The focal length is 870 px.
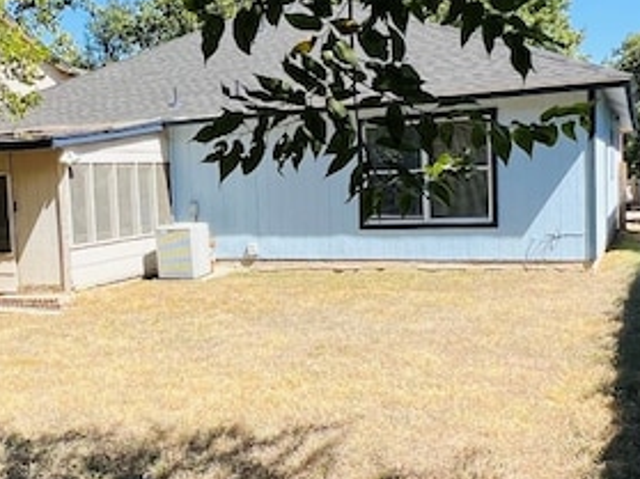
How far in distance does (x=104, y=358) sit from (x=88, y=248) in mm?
5432

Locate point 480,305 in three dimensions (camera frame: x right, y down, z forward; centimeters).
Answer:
(174, 75, 1021)

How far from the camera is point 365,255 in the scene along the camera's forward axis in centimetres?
1433

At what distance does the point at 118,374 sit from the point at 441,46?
10.1m

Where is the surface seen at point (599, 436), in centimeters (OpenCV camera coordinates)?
(154, 112, 528)

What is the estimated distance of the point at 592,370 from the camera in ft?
22.8

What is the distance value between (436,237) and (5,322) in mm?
6784

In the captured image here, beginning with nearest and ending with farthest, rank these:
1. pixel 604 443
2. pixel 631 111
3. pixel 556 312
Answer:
1. pixel 604 443
2. pixel 556 312
3. pixel 631 111

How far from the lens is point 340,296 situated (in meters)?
11.3

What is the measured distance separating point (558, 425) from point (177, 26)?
3044 cm

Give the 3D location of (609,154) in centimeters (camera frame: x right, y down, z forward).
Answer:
(521, -157, 1729)

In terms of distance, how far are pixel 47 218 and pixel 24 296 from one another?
46.4 inches

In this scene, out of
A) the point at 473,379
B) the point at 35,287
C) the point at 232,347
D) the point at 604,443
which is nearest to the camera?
the point at 604,443

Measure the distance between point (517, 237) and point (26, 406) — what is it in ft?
30.1

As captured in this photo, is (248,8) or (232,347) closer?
(248,8)

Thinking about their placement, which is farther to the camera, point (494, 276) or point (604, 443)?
point (494, 276)

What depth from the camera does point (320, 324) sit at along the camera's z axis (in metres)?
9.24

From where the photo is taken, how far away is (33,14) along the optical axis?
11.6 meters

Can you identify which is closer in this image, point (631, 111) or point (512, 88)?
point (512, 88)

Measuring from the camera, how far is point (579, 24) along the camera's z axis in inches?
1506

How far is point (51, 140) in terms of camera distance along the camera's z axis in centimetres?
1154

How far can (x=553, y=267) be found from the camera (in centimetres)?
1335

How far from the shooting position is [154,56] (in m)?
18.3
